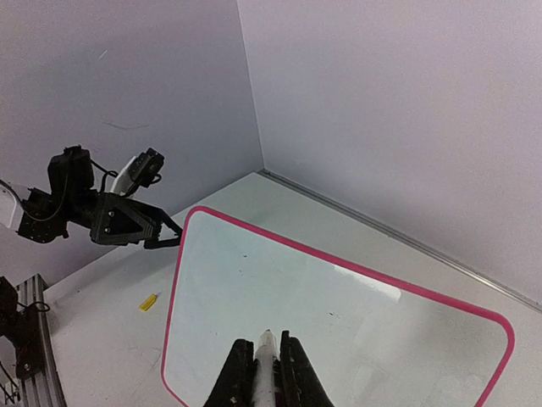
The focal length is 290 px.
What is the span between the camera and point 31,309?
1.629 ft

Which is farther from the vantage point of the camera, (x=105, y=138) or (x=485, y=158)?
(x=105, y=138)

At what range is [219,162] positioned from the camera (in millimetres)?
837

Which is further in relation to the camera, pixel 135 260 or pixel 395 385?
pixel 135 260

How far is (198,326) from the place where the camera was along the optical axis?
315mm

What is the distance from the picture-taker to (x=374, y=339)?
20.5 centimetres

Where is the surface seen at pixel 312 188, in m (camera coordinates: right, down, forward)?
(0.130, -0.042, 0.798)

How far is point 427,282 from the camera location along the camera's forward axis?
471mm

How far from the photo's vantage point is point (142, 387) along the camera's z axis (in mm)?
378

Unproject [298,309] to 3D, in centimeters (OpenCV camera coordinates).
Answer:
(3.0, 9.4, 24.6)

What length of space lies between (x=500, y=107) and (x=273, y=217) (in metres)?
0.541

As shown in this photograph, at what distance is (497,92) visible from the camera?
0.322 metres

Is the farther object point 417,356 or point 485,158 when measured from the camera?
point 485,158

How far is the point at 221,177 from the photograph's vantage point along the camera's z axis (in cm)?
85.7

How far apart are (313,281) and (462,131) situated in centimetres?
38.0

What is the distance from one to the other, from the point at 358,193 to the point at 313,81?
280 millimetres

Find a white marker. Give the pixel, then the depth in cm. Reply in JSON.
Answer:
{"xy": [266, 360], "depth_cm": 8.3}

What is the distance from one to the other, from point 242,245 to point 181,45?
0.584m
